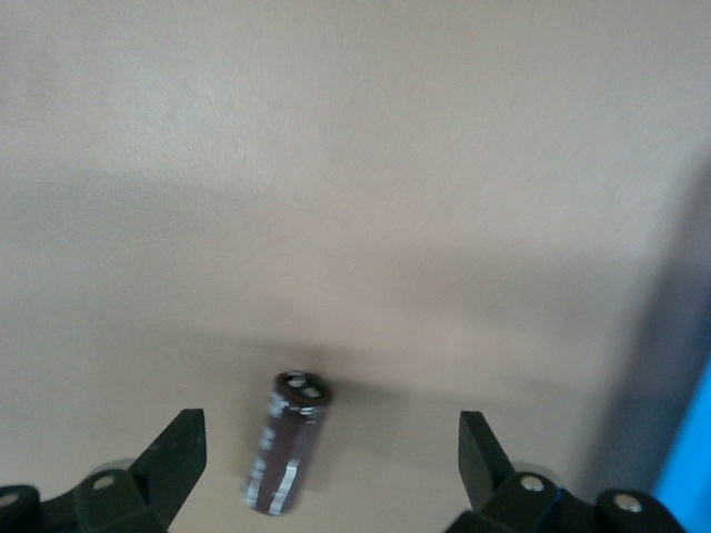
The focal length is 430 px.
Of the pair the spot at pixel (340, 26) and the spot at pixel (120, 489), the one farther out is the spot at pixel (340, 26).
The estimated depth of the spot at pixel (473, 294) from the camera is 20.6 cm.
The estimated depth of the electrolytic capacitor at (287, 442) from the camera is 19.5 cm.
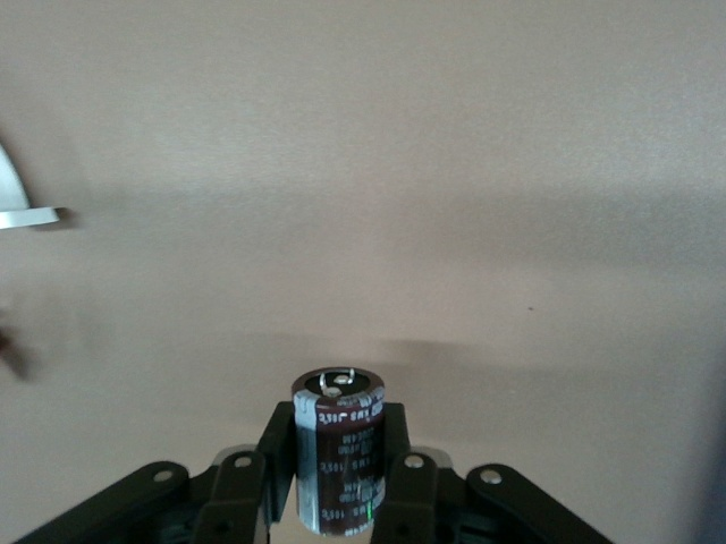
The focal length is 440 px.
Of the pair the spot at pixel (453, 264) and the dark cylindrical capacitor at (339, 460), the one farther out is the spot at pixel (453, 264).
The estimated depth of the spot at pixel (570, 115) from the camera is 17.5 cm.
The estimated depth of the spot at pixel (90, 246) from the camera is 21.6 cm.
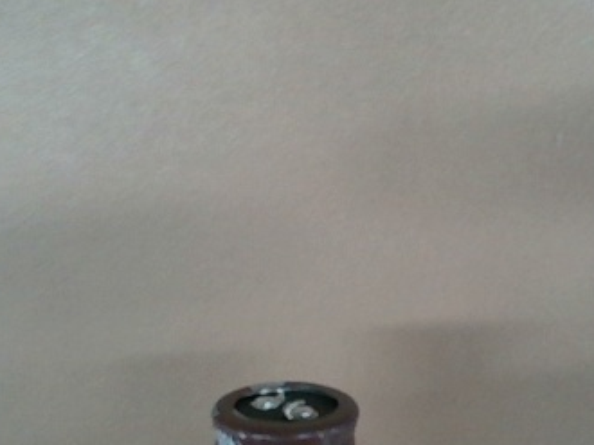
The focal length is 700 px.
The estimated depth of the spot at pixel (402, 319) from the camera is 21.1 cm.
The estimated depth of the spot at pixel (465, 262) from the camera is 20.5 cm.
